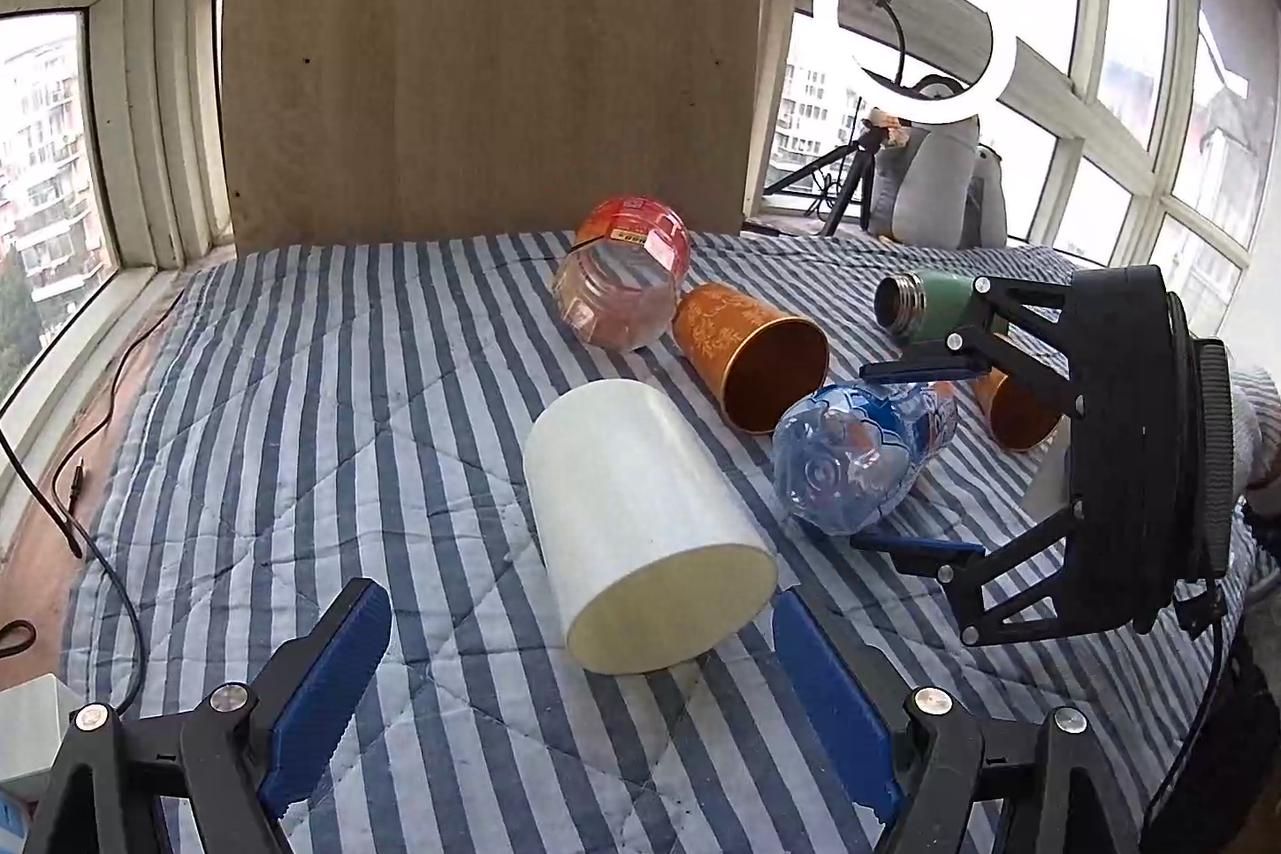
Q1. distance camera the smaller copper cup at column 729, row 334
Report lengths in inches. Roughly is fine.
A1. around 11 in

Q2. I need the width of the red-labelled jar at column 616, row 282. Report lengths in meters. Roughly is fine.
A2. around 0.07 m

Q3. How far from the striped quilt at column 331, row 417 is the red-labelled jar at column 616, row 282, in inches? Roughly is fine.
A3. around 7 in

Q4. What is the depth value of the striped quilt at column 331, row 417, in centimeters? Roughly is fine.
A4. around 28 cm

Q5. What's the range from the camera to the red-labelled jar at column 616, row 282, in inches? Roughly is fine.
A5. around 13 in

